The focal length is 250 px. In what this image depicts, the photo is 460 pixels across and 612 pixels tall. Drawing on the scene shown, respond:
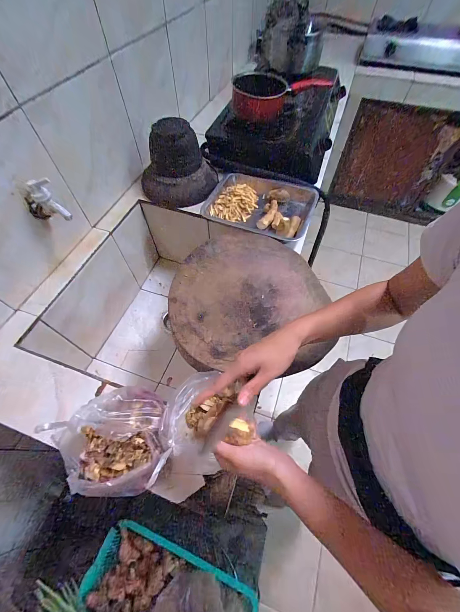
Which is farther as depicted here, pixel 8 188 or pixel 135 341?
pixel 135 341

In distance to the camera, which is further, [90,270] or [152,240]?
[152,240]

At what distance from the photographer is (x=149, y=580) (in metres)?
0.609

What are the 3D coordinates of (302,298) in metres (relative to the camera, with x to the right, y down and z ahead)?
(0.162, -0.017, 0.567)

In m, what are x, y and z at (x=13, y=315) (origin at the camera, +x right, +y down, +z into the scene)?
(-0.513, 0.021, 0.601)

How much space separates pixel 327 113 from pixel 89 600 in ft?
5.801

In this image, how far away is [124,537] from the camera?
664 millimetres

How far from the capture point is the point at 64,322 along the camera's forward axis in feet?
2.581

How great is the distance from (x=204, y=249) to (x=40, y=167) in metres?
0.394

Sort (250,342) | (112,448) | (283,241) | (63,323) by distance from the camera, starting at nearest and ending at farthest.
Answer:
(112,448) → (250,342) → (283,241) → (63,323)

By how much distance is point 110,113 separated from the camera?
73.7cm

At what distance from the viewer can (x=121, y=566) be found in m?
0.631

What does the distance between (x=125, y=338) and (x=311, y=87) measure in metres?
1.063

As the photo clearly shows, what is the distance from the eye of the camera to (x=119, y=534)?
66.4 cm

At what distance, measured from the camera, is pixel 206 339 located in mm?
512

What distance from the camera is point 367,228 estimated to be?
6.197ft

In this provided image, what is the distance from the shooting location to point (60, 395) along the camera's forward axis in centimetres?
51.0

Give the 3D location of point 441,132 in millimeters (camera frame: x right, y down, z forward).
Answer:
(1314, -1079, 1577)

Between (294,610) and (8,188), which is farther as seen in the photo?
(294,610)

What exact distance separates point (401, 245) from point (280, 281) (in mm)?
1736

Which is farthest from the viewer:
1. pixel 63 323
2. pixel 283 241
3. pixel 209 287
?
pixel 63 323

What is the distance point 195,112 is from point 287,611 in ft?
7.219

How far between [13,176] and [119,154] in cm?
40.4
